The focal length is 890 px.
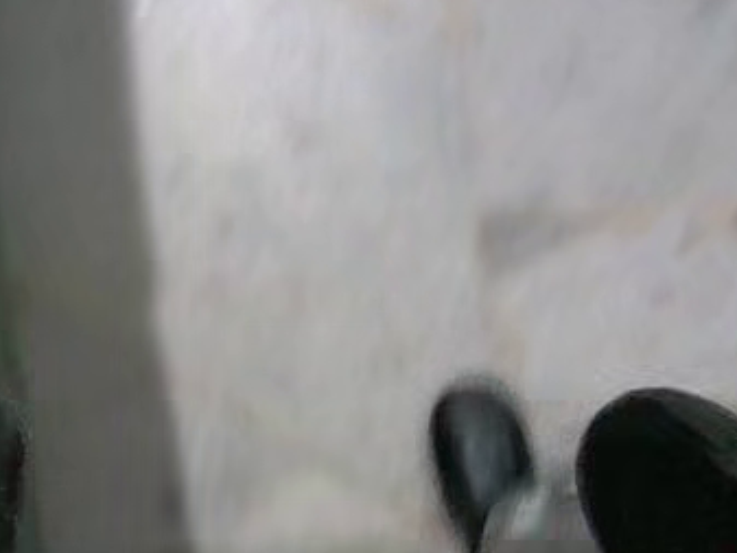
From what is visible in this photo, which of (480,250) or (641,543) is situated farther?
(480,250)

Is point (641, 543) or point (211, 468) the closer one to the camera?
point (641, 543)

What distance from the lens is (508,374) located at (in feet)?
2.087

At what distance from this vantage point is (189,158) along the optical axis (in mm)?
623

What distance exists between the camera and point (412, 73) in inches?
24.67

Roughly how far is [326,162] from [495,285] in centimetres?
14.4

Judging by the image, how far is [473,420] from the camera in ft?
2.059

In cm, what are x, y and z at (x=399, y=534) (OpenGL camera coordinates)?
(2.2, -18.6, -63.6)

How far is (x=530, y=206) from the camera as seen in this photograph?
63.2cm

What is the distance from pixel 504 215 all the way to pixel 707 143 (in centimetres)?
13.8

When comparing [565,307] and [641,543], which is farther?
[565,307]

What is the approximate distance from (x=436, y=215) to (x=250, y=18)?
0.607ft

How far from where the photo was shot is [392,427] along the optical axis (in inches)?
24.98

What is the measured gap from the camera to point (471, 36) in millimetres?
625

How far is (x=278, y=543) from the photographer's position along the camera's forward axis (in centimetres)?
63.2

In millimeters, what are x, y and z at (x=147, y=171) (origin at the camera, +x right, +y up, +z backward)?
(-156, 74, -622)

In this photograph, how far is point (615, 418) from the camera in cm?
10.3

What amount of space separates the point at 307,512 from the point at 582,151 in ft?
1.028

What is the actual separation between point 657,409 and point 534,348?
1.793 feet

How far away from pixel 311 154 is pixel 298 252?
0.068 metres

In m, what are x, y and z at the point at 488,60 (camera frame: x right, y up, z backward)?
(0.078, 0.143, -0.626)
